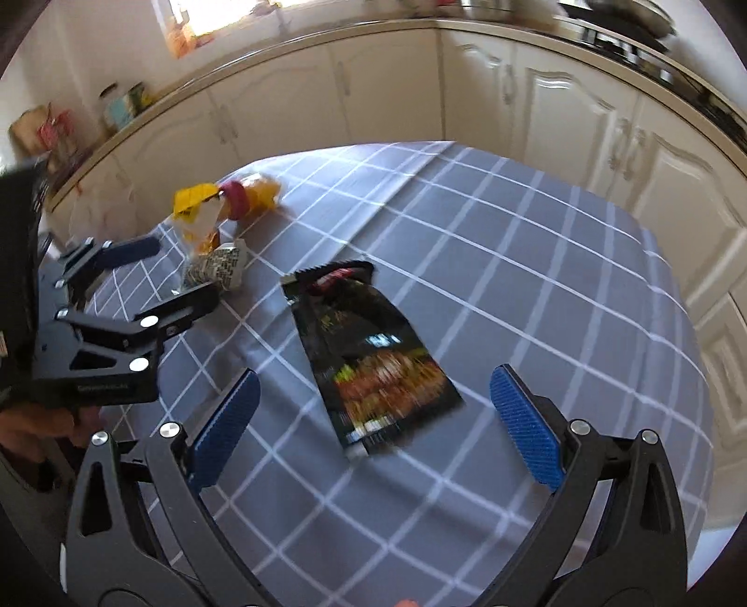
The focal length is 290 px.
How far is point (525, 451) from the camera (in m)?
0.077
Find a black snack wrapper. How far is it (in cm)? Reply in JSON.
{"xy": [382, 386], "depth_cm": 12.0}
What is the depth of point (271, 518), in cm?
9.4
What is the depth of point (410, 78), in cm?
90.8
